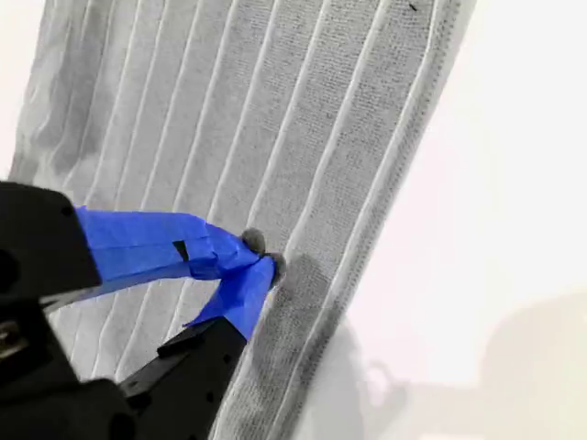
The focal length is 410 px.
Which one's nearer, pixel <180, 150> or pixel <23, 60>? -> pixel <180, 150>
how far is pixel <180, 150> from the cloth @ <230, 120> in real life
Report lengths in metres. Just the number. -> 0.037
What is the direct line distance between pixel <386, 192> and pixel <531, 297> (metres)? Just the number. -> 0.055
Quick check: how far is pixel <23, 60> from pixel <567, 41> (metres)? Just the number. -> 0.341
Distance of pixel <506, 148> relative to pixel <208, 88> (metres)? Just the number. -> 0.135
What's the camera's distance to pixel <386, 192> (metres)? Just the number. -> 0.147
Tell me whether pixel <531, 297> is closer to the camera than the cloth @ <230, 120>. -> Yes
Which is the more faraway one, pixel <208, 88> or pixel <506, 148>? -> pixel <208, 88>
